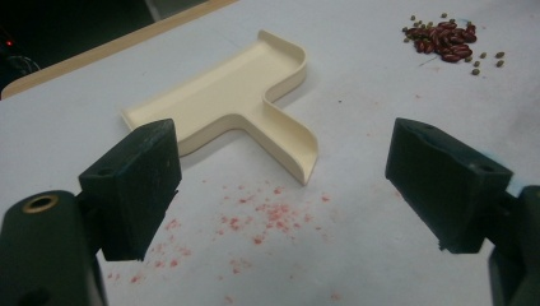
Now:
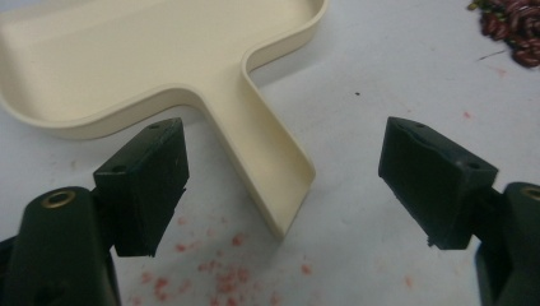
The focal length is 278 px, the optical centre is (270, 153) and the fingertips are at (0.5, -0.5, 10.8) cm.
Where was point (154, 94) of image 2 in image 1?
[216, 120]
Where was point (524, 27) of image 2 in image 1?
[444, 42]
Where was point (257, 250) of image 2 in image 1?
[291, 193]
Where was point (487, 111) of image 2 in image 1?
[432, 92]
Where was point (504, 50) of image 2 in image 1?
[435, 57]
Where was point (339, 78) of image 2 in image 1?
[326, 96]
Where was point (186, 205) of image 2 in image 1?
[243, 179]
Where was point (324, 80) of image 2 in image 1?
[317, 99]
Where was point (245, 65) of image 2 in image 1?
[264, 96]
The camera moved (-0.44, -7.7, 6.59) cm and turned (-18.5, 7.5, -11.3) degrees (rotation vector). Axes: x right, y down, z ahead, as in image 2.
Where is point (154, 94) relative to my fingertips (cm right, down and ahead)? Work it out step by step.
Same point in image 1: (216, 120)
Lens distortion: small
Without the rotation = (216, 120) rotated by (18.5, -7.5, 11.3) degrees = (187, 3)
Disparity in y = 3 - 94 = -91 px
Pixels from centre = 3 - 153 = -150 px
Depth = (focal length * move down - pixels from centre * move ahead) / disparity = (278 * (-7.7) - (-150) * 6.59) / (-91) = (-2140.6 - (-988.5)) / (-91) = -1152.1 / (-91) = 12.7 cm
Right of the camera = (x - centre x) * depth / focal length = (154 - 270) * 12.7 / 278 = -5.3 cm
Down from the camera = (y - centre y) * depth / focal length = (94 - 153) * 12.7 / 278 = -2.7 cm
Offset = (right, down, depth) - fingertips = (-5.3, -2.7, 12.7) - (0.5, -0.5, 10.8) = (-5.8, -2.2, 1.9) cm
Between the fingers? no
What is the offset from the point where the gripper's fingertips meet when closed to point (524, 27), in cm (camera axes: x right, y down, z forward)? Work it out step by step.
Same point in image 1: (444, 42)
Lens distortion: small
Without the rotation = (444, 42) rotated by (18.5, -7.5, 11.3) degrees = (451, -26)
Disparity in x = 451 - 524 = -73 px
Pixels from centre = 451 - 270 = 181 px
Depth = (focal length * move right - pixels from centre * move ahead) / disparity = (278 * (-0.44) - 181 * 6.59) / (-73) = (-122.32 - 1192.79) / (-73) = -1315.11 / (-73) = 18.0 cm
Right of the camera ~ 16.6 cm
Down from the camera ~ -8.2 cm
Offset = (right, down, depth) - fingertips = (16.6, -8.2, 18.0) - (0.5, -0.5, 10.8) = (16.1, -7.7, 7.2) cm
Between the fingers? no
